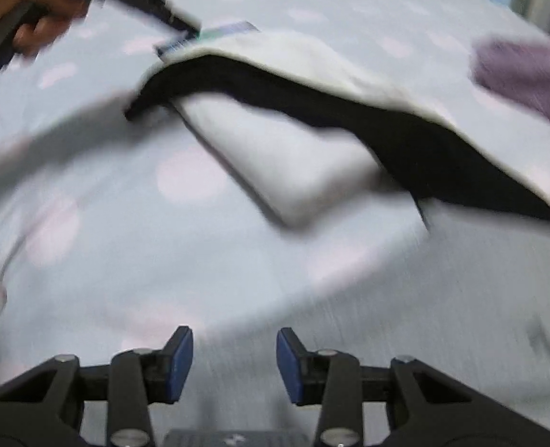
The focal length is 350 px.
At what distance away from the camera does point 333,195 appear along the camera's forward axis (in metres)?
0.296

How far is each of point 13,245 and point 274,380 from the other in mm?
279

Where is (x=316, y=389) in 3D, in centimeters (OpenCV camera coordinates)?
(1.2, 4.4, 8.9)

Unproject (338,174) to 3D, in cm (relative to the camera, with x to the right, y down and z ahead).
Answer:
(5.1, -3.9, 28.6)

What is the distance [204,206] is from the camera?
309 mm

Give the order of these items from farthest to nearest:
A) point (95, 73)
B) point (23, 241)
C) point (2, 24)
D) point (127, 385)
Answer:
1. point (95, 73)
2. point (23, 241)
3. point (2, 24)
4. point (127, 385)

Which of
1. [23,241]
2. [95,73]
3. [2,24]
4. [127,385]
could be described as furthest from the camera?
[95,73]

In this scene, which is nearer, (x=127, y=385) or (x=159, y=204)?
(x=127, y=385)

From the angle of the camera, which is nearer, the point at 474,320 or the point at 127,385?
the point at 127,385

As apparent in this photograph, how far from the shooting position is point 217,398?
0.686ft

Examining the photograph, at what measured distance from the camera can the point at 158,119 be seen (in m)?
0.383

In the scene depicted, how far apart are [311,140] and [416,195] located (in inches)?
4.47

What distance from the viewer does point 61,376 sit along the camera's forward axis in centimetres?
6.9

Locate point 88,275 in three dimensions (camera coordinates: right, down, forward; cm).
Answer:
(-15.3, 4.1, 26.6)

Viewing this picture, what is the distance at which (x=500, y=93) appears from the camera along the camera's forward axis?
0.481 meters

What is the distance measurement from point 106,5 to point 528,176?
0.876 m

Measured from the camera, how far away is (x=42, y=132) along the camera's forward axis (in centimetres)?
37.9

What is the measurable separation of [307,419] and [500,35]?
952 millimetres

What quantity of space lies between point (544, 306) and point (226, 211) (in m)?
0.313

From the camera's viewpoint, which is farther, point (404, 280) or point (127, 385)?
point (404, 280)

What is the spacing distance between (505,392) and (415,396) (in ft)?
0.742

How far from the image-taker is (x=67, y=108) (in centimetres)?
40.5

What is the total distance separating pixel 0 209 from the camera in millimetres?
312
